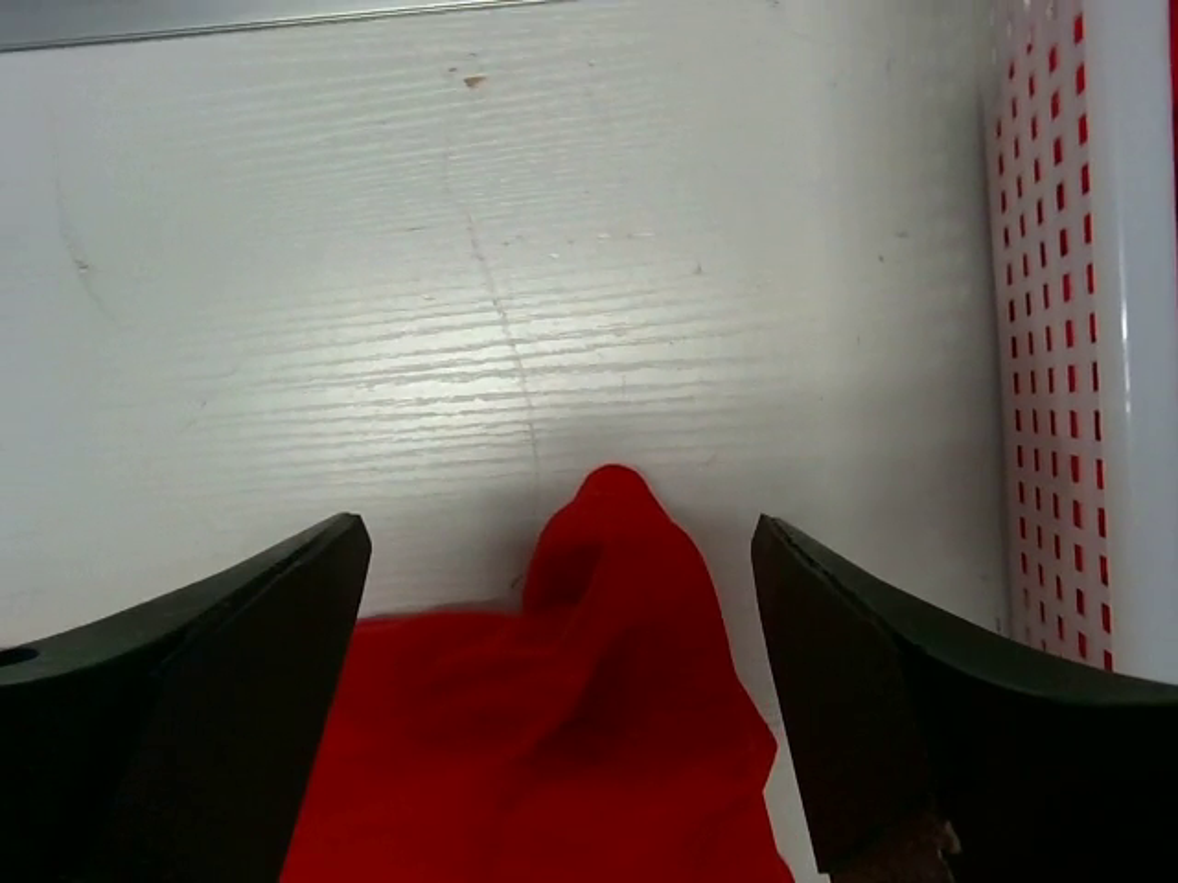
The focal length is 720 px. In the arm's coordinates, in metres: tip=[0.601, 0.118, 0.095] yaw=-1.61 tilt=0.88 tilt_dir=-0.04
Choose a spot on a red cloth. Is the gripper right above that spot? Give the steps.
Red cloth: pixel (578, 736)
Where the gripper would land: (567, 506)
Offset right in the picture: about 0.005 m
Offset up in the picture: about -0.067 m
Picture right, in the arm's axes = (cos(yaw), sin(yaw)) = (cos(-1.61), sin(-1.61)) = (-0.039, -0.999)
Picture up, in the arm's axes = (-sin(yaw), cos(yaw)) = (0.999, -0.039)
Move = offset right * picture right + offset up * picture up = 0.005 * (-0.039, -0.999) + (-0.067) * (0.999, -0.039) = (-0.067, -0.002) m
New position = tip + move = (0.601, 0.118) + (-0.067, -0.002) = (0.534, 0.116) m
Distance to move = sqrt((-0.067)^2 + (-0.002)^2) = 0.067 m
Lined up (within 0.02 m)? 0.067 >= 0.02, so no
